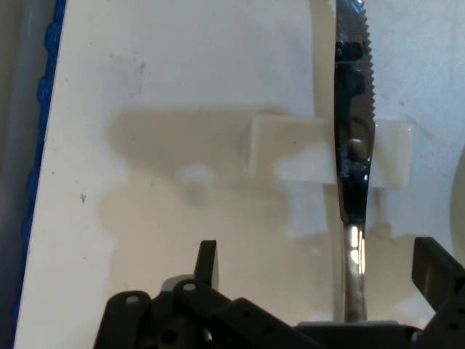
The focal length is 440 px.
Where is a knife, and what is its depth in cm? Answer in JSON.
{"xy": [354, 102], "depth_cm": 20.2}
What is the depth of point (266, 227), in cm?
23.0
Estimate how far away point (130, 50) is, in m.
0.23
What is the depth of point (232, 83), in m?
0.22
